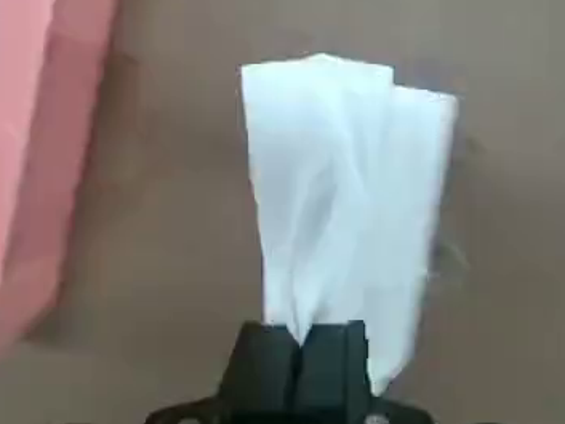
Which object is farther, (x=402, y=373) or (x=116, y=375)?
(x=116, y=375)

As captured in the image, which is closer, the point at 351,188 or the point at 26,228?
the point at 351,188

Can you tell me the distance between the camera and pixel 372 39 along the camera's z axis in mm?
414

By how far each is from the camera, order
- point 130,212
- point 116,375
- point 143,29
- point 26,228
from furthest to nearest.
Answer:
1. point 116,375
2. point 130,212
3. point 143,29
4. point 26,228

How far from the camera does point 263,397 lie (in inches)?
4.60

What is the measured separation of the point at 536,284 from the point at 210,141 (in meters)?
0.26

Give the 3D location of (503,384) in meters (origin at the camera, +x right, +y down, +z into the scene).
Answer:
(0.163, 0.127, 0.452)

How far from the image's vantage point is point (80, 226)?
477mm

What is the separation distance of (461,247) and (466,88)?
0.368 ft

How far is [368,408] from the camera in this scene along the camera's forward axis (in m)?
0.11

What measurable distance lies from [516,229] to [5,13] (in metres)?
0.39

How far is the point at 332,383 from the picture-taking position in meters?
0.12

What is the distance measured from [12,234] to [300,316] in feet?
0.90

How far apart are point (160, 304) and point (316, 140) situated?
0.35 meters

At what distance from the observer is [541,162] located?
0.41 meters

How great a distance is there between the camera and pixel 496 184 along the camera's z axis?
42.1 cm

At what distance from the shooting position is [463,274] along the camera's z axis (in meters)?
0.44

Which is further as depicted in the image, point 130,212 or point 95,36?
point 130,212

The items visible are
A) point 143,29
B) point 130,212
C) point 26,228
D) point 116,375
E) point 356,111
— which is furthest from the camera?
point 116,375

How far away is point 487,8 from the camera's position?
397mm

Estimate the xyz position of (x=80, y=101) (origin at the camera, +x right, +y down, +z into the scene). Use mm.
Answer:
(-134, -74, 422)

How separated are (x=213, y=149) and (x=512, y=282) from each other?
23.4cm

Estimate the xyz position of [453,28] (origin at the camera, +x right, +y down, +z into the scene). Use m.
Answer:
(0.116, -0.125, 0.403)
